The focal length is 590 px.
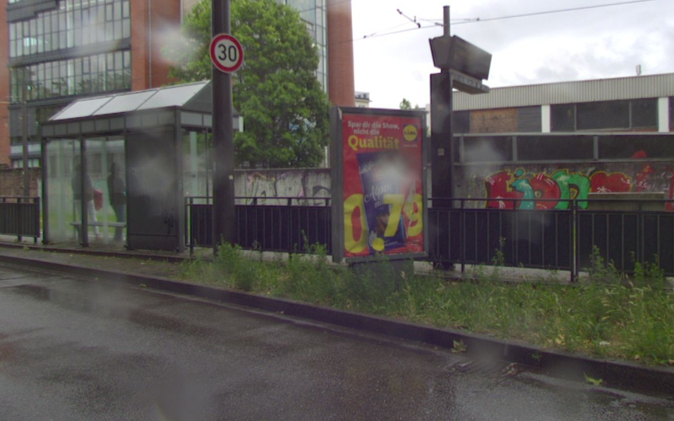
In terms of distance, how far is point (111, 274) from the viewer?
9768 millimetres

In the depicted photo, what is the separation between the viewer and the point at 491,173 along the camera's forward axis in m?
17.1

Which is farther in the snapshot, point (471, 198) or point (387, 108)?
point (471, 198)

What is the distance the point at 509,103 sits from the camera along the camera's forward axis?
23155 millimetres

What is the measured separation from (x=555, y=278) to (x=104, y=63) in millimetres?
39132

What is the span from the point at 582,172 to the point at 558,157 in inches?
32.2

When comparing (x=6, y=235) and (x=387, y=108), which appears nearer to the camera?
(x=387, y=108)

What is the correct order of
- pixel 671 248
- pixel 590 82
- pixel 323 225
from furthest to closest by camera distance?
pixel 590 82, pixel 323 225, pixel 671 248

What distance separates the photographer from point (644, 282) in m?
6.78

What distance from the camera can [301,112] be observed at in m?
32.4

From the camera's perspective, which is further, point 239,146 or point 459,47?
point 239,146

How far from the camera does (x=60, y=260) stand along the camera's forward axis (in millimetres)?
11428

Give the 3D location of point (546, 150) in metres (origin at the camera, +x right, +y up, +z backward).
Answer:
(5.96, 1.68, -16.66)

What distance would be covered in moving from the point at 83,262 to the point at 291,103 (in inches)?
846

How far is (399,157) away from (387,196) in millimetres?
506

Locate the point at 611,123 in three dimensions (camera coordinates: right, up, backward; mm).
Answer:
(10212, 3162, -21577)

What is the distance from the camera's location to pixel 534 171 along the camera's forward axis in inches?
653

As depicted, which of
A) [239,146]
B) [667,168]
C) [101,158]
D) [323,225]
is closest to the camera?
[323,225]

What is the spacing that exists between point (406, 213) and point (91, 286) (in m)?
5.18

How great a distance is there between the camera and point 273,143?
35203 mm

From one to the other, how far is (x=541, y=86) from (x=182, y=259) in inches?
675

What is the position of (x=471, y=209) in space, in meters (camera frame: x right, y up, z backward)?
(1.76, 0.01, -7.70)

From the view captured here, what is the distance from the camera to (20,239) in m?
13.6
